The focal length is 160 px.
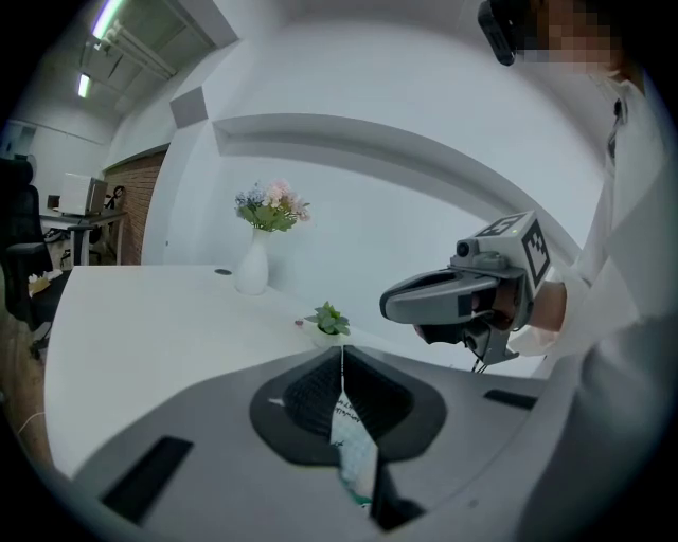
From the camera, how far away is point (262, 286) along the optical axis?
47.4cm

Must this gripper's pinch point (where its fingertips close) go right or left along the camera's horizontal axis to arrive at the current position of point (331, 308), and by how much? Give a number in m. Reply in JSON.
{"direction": "left", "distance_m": 0.030}

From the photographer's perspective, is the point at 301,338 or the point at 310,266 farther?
the point at 310,266

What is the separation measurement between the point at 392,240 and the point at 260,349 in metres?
0.600

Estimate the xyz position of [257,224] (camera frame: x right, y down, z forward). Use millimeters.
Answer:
(-243, -133, 426)

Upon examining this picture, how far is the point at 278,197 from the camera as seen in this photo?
36.5 centimetres

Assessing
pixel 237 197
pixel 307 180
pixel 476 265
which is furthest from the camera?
pixel 307 180

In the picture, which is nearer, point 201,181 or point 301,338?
point 301,338

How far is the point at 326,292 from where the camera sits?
2.326 feet

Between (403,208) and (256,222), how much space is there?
22.17 inches

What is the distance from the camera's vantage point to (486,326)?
0.125 metres

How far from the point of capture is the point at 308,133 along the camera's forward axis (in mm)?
636

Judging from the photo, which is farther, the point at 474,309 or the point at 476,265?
the point at 476,265

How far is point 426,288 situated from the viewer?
12.9 cm

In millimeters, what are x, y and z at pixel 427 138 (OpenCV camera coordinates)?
(317, -489, 446)

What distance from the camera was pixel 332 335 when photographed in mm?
313

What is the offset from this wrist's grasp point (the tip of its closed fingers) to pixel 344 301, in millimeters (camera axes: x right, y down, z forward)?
(8, 83, 590)

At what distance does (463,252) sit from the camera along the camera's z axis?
157 millimetres

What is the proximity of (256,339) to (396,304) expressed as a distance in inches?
11.15

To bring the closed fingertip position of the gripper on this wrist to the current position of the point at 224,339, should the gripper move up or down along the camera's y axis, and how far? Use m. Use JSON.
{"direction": "down", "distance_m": 0.073}

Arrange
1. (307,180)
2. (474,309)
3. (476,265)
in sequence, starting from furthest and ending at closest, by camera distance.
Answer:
(307,180), (476,265), (474,309)

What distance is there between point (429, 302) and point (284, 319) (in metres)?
0.370

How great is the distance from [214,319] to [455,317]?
0.406 meters

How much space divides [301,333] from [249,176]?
33.65 inches

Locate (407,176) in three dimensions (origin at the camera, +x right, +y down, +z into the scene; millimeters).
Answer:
(290, -416, 614)

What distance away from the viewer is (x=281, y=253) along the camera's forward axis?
72.6cm

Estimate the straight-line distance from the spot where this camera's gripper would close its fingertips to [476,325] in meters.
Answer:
0.139
